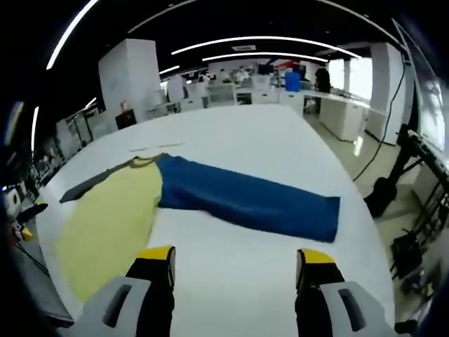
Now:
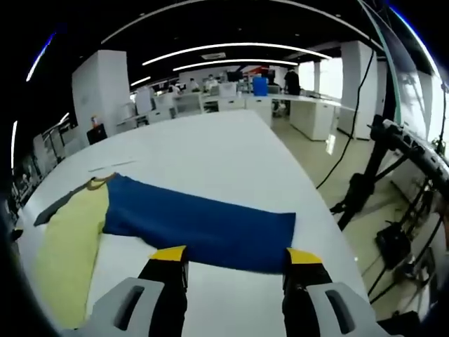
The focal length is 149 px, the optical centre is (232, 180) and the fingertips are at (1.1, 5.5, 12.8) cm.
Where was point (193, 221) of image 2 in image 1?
[255, 197]
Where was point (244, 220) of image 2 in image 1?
[298, 199]
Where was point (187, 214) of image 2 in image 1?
[248, 191]
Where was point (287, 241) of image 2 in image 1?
[334, 221]
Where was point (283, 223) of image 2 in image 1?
[329, 205]
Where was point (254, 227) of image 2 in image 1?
[307, 206]
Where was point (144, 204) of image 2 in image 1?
[203, 181]
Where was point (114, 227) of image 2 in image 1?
[173, 202]
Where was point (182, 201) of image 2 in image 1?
[240, 180]
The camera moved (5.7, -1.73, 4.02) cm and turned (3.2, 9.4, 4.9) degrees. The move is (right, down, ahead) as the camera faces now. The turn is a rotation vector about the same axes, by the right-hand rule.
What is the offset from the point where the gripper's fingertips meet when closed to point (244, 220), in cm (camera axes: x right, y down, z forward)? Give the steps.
In image 1: (298, 199)
Lens distortion: too large to triangulate
Estimated depth: about 19.6 cm
Right of the camera = (x - centre x) * depth / focal length = (244 - 232) * 19.6 / 149 = 1.6 cm
Down from the camera = (y - centre y) * depth / focal length = (220 - 180) * 19.6 / 149 = 5.3 cm
Offset = (right, down, depth) - fingertips = (1.6, 5.3, 19.6) - (1.1, 5.5, 12.8) = (0.5, -0.2, 6.8) cm
Between the fingers? no
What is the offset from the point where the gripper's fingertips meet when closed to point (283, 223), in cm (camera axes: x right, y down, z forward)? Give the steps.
In image 1: (329, 205)
Lens distortion: large, but it has little effect on this depth
With the camera's turn undone = (329, 205) rotated by (-3.2, -9.4, -4.9) degrees = (300, 204)
Shift in y = 204 - 223 = -19 px
Pixels from centre = 204 - 180 = 24 px
Depth = (focal length * move down - pixels from centre * move ahead) / shift = (149 * (-1.73) - 24 * 4.02) / (-19) = (-257.77 - 96.48) / (-19) = -354.25 / (-19) = 18.6 cm
Right of the camera: about 6.7 cm
Down from the camera: about 5.7 cm
Offset = (right, down, depth) - fingertips = (6.7, 5.7, 18.6) - (1.1, 5.5, 12.8) = (5.6, 0.2, 5.8) cm
Between the fingers? no
